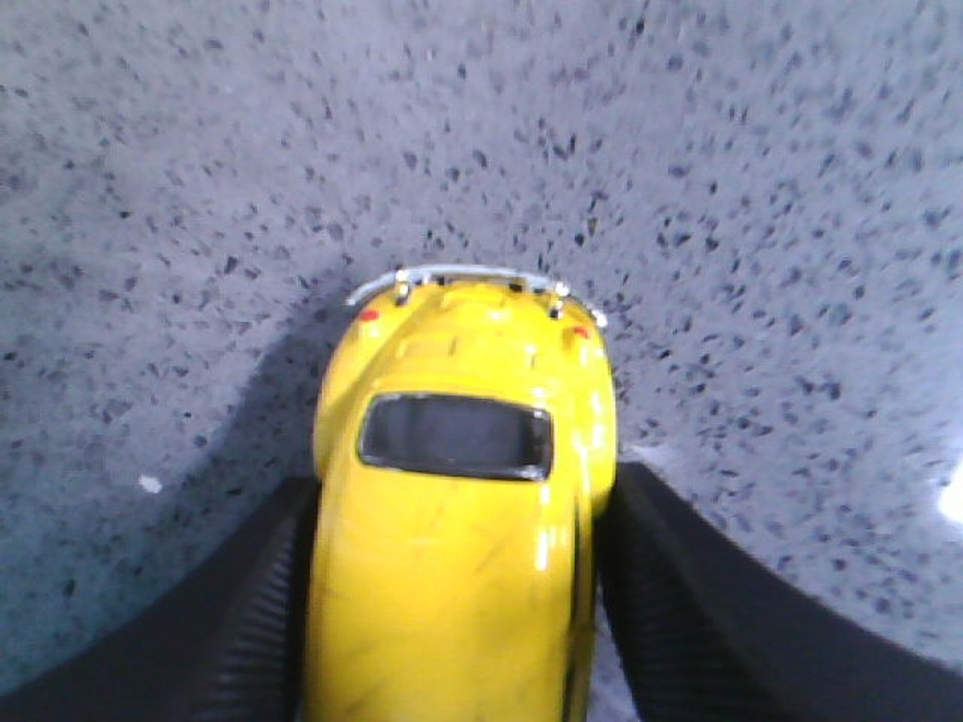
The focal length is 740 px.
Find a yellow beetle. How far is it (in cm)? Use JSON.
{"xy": [467, 417], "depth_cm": 9.5}
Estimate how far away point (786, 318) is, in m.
0.14
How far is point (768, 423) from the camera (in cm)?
14.5
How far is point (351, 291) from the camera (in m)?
0.15
